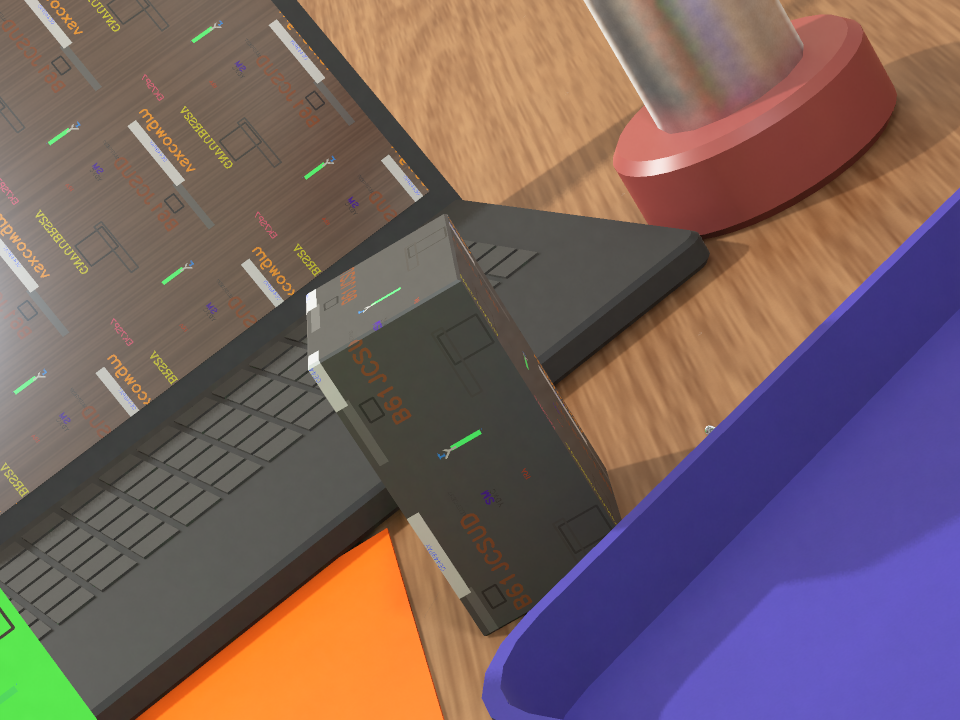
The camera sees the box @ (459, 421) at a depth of 73.6 cm.
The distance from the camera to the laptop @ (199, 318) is 106.7 cm.
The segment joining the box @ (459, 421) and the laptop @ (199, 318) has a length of 35.1 cm.
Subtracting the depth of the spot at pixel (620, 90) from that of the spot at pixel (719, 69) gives -23.2 cm.
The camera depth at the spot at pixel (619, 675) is 69.0 cm.
